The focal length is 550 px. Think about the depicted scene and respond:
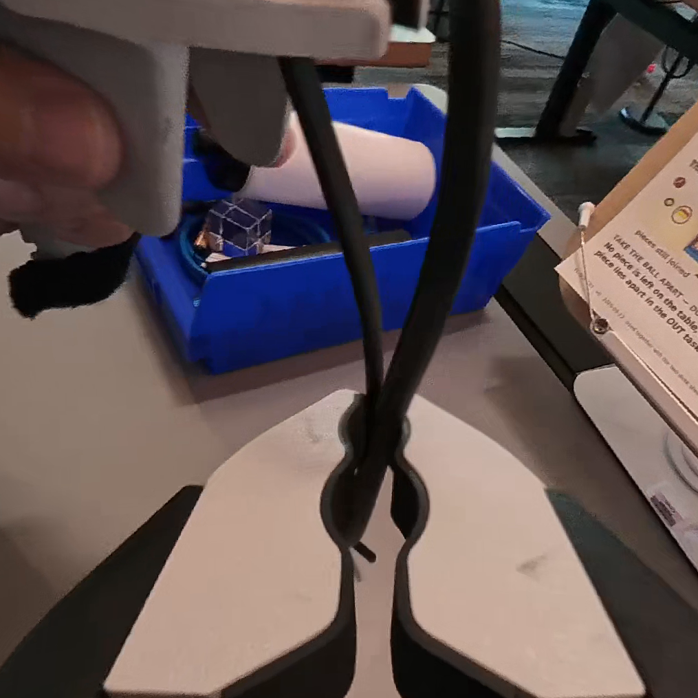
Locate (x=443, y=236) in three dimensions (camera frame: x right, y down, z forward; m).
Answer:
(0.014, -0.016, 0.084)

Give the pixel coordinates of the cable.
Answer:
(457, 127)

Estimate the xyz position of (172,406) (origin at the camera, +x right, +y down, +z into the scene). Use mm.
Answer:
(-121, 44, 388)

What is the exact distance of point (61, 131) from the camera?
0.10 meters

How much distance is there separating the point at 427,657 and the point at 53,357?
1.306 feet

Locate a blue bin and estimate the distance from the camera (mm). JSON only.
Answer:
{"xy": [321, 313], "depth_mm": 410}

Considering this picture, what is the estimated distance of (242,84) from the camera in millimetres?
134

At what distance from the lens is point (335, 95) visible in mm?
532

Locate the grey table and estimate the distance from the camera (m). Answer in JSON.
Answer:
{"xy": [0, 484], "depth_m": 0.327}

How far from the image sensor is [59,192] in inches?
5.49

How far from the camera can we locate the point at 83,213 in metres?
0.15

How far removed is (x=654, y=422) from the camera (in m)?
0.46

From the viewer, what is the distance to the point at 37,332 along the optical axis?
412mm

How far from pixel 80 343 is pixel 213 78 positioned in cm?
32.2

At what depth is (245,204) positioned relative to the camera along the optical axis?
49.4cm
